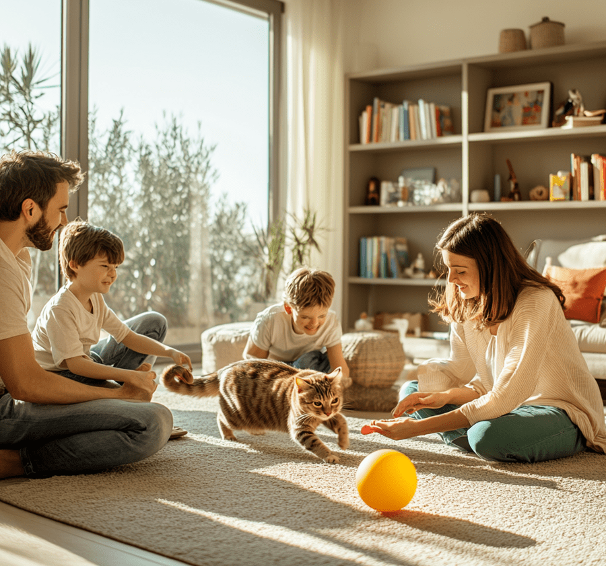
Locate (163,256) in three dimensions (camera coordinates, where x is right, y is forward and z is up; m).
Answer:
(-0.94, 4.71, 0.18)

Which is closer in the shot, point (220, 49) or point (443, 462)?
point (443, 462)

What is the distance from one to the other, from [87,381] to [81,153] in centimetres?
229

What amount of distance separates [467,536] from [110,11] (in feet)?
12.8

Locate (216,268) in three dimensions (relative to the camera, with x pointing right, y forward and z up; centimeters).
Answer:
(-62, 505, 11)

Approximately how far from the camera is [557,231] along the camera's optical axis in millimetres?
4703

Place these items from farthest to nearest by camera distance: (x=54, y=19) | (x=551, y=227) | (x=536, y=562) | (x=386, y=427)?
(x=551, y=227), (x=54, y=19), (x=386, y=427), (x=536, y=562)

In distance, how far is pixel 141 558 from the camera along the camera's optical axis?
1.43 m

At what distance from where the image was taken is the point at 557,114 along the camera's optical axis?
4.45 metres

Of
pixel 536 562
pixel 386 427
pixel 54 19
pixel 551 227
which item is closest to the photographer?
pixel 536 562

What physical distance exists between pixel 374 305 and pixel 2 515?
4068mm

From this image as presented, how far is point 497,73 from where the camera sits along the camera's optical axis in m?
4.93

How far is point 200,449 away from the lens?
2383 mm

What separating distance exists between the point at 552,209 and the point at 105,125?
2955 millimetres

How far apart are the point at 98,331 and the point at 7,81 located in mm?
2072

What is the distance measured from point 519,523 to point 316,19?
4463 mm

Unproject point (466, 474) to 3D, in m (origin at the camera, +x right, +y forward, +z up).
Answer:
(0.48, 2.07, -0.56)

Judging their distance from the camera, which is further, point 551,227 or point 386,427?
point 551,227

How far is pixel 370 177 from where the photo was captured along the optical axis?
549 cm

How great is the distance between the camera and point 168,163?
15.5ft

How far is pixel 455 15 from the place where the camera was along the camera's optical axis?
5.08 m

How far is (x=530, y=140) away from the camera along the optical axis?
4.68m

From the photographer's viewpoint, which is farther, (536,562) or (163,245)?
(163,245)
